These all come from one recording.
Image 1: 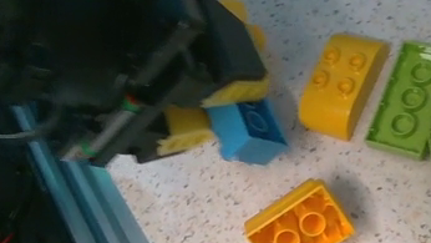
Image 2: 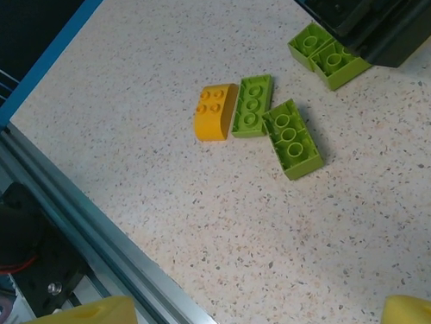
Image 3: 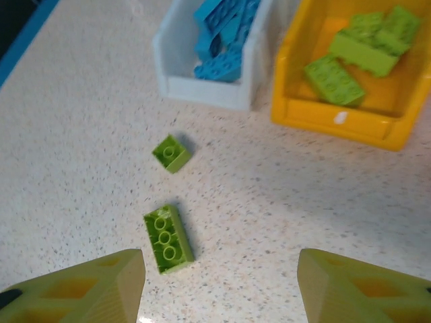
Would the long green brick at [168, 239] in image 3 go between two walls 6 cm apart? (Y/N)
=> Y
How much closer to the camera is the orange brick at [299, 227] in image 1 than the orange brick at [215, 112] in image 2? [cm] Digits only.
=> 8
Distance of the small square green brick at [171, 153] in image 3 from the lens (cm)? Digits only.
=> 31
